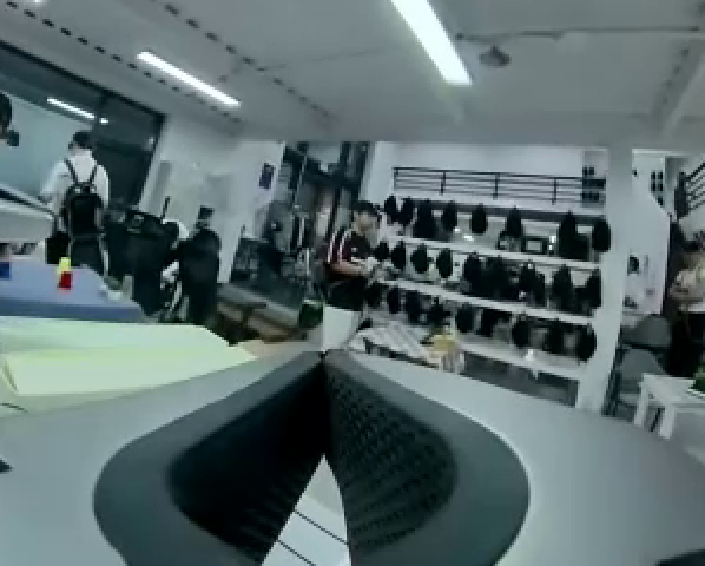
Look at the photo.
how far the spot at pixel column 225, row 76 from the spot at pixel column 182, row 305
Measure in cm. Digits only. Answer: 248.8
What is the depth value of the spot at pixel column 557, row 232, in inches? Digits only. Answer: 105.7
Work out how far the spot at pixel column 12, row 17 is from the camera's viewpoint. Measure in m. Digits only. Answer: 2.243
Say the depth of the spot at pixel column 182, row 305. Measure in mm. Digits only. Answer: 2392
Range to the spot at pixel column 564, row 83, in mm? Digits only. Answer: 2430
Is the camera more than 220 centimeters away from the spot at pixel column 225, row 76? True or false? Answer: true
